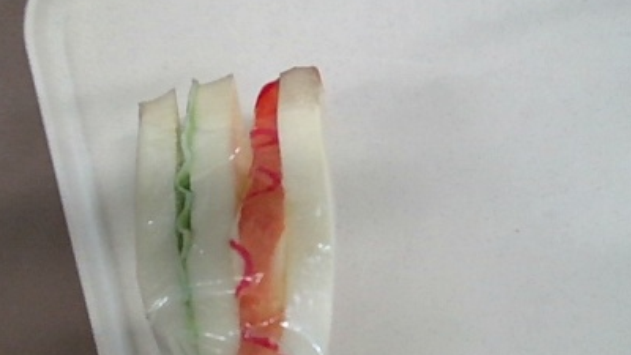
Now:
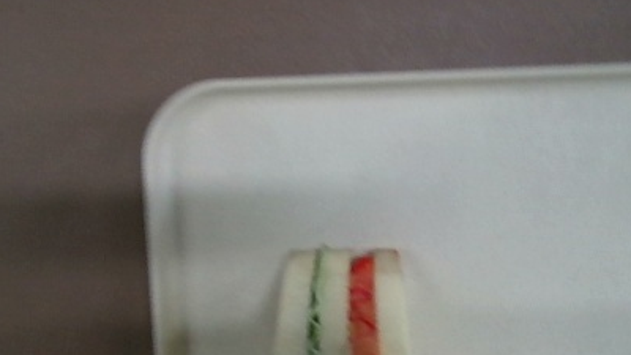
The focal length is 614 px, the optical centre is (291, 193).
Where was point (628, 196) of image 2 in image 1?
[577, 9]
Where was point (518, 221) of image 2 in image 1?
[457, 55]
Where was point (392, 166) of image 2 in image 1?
[306, 12]
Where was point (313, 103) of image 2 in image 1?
out of view
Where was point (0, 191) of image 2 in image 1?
out of view
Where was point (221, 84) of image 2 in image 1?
out of view
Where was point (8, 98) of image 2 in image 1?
out of view
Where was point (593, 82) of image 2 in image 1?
out of view
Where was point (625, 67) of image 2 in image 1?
out of view
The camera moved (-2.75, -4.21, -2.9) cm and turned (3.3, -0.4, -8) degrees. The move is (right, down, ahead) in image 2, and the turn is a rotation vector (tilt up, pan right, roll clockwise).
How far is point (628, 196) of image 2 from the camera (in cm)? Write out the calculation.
In image 1: (577, 9)
Lens distortion: small
Corrected for the turn = (577, 9) rotated by (-3.3, 0.4, 8) degrees = (598, 87)
Parallax in y = 87 - 196 = -109 px
Pixels from centre = 87 - 193 = -106 px
Depth = (focal length * move down - pixels from centre * move ahead) / parallax = (614 * (-4.21) - (-106) * (-2.9)) / (-109) = (-2584.94 - 307.4) / (-109) = -2892.34 / (-109) = 26.5 cm
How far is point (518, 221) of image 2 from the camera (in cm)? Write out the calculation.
In image 1: (457, 55)
Lens distortion: small
Corrected for the turn = (457, 55) rotated by (-3.3, 0.4, 8) degrees = (475, 116)
Parallax in y = 116 - 221 = -105 px
Pixels from centre = 116 - 193 = -77 px
Depth = (focal length * move down - pixels from centre * move ahead) / parallax = (614 * (-4.21) - (-77) * (-2.9)) / (-105) = (-2584.94 - 223.3) / (-105) = -2808.24 / (-105) = 26.7 cm
